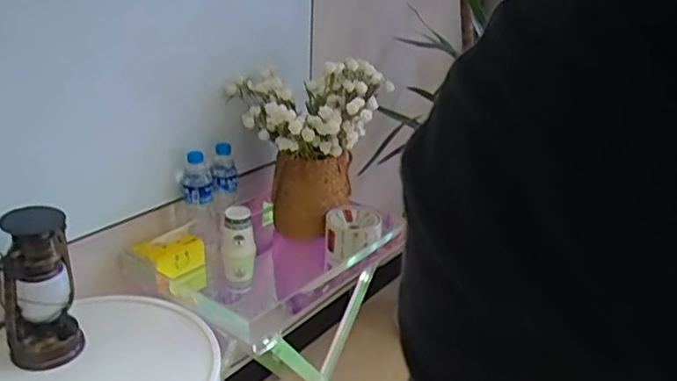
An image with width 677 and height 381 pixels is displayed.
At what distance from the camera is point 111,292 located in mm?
1217

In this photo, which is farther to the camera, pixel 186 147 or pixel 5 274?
pixel 186 147

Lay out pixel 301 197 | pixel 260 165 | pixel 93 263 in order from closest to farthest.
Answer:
pixel 93 263, pixel 301 197, pixel 260 165

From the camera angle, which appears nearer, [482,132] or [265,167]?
[482,132]

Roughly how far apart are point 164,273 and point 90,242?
154mm

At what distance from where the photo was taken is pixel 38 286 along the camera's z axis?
3.240ft

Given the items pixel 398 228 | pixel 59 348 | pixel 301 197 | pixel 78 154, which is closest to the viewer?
pixel 78 154

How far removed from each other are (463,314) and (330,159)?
46.31 inches

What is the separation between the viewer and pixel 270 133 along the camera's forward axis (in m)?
1.399

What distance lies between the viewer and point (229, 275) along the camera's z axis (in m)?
1.357

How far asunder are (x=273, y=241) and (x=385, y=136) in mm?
524

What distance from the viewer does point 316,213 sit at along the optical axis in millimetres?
1378

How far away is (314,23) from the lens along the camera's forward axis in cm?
160.8

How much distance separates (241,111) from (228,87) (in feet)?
0.402

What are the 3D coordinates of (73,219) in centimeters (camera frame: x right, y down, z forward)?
(-48.1, 5.2, 110.8)

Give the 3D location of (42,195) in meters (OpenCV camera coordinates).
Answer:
(-0.466, 0.008, 0.962)

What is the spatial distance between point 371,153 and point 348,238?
0.624 m

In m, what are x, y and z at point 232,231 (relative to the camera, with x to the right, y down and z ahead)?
(-0.234, 0.090, 1.346)

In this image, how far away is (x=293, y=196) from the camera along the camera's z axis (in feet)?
4.388

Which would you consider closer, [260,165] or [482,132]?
[482,132]

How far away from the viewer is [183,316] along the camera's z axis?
1.232 meters

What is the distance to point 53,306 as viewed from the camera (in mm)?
1019

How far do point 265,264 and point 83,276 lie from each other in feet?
1.789
